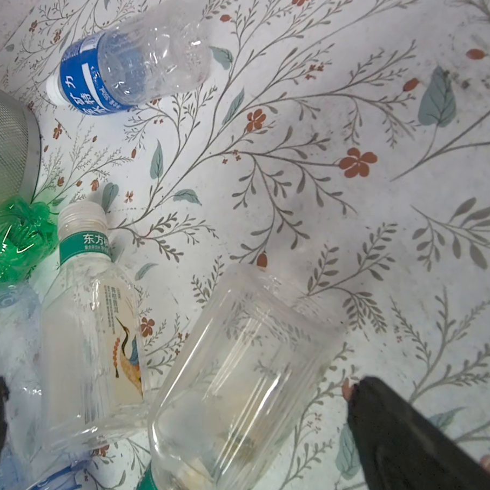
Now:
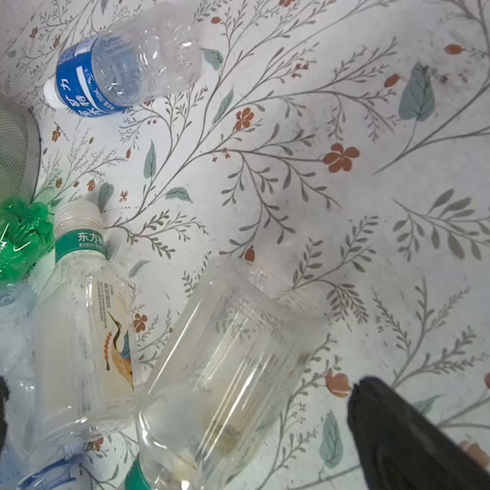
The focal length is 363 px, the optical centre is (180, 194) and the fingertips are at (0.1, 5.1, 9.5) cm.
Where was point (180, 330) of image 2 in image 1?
[194, 338]
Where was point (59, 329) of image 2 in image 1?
[64, 333]
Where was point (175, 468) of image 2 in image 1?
[187, 478]
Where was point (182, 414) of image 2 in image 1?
[192, 421]
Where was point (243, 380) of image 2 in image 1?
[263, 392]
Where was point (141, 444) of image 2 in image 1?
[153, 454]
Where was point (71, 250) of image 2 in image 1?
[76, 252]
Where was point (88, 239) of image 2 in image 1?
[94, 241]
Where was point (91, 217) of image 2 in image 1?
[95, 219]
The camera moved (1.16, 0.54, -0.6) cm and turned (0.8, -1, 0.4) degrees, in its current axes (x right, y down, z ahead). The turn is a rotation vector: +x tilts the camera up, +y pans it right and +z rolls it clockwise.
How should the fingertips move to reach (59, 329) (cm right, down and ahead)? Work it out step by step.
Match in image 1: (64, 333)
Lens distortion: small, but non-square pixels can throw off triangulation
Estimated depth ≈ 25.2 cm
Right of the camera ≈ -8.4 cm
Down from the camera ≈ 8.8 cm
Offset = (right, down, depth) - fingertips = (-8.4, 8.8, 25.2) - (0.1, 5.1, 9.5) = (-8.5, 3.7, 15.7) cm
Would closing now pinch that exact spot? no
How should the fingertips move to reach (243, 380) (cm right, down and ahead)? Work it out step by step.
Match in image 1: (263, 392)
Lens distortion: small
Corrected for the turn = (263, 392) rotated by (-0.8, 1, -0.4) degrees = (272, 399)
Shift in x = 272 - 243 = 29 px
Pixels from centre = 272 - 180 = 92 px
Depth = (focal length × move right - pixels from centre × move ahead) / shift = (363 × 1.16 - 92 × (-0.6)) / 29 = (421.08 - (-55.2)) / 29 = 476.28 / 29 = 16.4 cm
Right of the camera ≈ 2.8 cm
Down from the camera ≈ 7.9 cm
Offset = (right, down, depth) - fingertips = (2.8, 7.9, 16.4) - (0.1, 5.1, 9.5) = (2.7, 2.8, 6.9) cm
Would closing now pinch that exact spot? no
